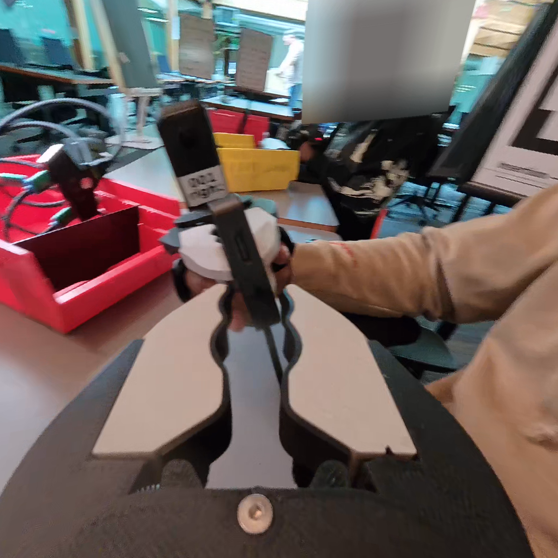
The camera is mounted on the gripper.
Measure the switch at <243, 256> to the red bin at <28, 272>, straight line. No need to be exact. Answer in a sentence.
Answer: Measured in 3D, the distance from the switch at <243, 256> to the red bin at <28, 272> is 0.24 m.
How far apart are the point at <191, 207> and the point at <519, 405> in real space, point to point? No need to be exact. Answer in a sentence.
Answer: The distance from the point at <191, 207> to the point at <519, 405> is 0.35 m.
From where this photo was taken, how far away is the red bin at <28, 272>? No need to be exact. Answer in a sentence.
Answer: Relative to the camera, the red bin at <28, 272> sits at a depth of 0.25 m.
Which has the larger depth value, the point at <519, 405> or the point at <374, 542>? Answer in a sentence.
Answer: Of the point at <519, 405> and the point at <374, 542>, the more distant from the viewpoint is the point at <519, 405>.
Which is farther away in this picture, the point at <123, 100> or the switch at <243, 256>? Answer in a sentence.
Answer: Between the point at <123, 100> and the switch at <243, 256>, the more distant from the lens is the point at <123, 100>.
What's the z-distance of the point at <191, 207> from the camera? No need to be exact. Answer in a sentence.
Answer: From where the picture was taken, the point at <191, 207> is about 0.29 m away.
